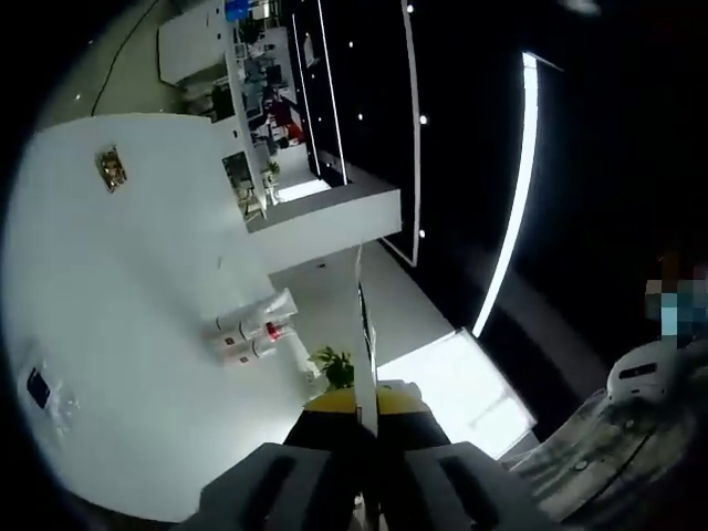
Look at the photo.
Measured from the camera, the spot at (344,301) is 3.3 m away.
Along the camera's viewing axis, the spot at (417,256) is 3.5 m out.
Between the spot at (514,427) and the spot at (378,335), the distance is 2.2 m.
Of the spot at (280,292) and the spot at (324,214), the shallower in depth is the spot at (280,292).
Straight-line distance, the spot at (533,243) to the spot at (344,301): 2.5 m.
The z-distance from the camera to the spot at (378,335) is 3.0 m.
Ranking the spot at (533,243) and the spot at (514,427) by depth, the farther comes out as the spot at (514,427).
